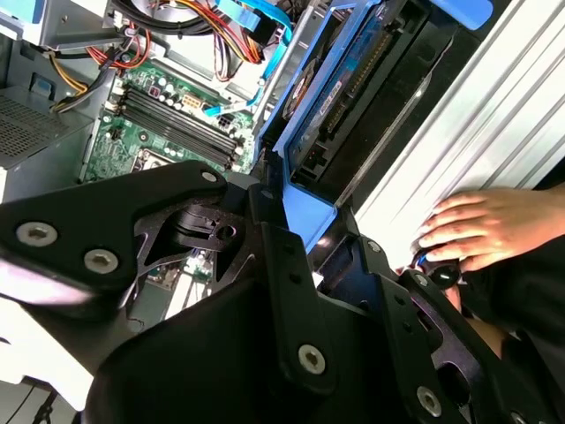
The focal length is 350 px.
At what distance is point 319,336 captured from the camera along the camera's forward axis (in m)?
0.070

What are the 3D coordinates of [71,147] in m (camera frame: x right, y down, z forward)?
(-0.229, -0.068, 0.378)

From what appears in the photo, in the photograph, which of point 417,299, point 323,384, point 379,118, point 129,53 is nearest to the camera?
point 323,384

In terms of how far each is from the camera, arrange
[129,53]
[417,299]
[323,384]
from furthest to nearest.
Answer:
[129,53] → [417,299] → [323,384]

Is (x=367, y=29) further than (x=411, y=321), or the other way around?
(x=367, y=29)

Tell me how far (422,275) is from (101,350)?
0.105 metres

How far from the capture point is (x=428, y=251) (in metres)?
0.475

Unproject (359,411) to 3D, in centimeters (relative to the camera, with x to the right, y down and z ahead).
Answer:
(1.5, 3.8, 6.6)

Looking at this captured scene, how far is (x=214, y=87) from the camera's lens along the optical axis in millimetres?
384

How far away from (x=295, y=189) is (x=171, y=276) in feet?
1.255

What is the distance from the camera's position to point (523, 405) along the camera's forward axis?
8.3 cm

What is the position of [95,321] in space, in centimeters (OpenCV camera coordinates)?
(-3.5, 2.1, 6.5)

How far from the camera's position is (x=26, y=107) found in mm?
364

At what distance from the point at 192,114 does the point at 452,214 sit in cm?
34.4

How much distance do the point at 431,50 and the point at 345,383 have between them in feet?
0.372

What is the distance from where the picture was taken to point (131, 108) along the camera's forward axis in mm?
385

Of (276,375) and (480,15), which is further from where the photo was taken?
(480,15)

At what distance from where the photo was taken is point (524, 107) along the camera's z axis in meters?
0.406

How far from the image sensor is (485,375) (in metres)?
0.088

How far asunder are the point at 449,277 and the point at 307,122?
0.394 metres

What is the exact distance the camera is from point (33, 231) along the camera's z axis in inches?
2.53

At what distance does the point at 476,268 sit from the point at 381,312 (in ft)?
1.451

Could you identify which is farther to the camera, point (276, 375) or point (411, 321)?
point (411, 321)
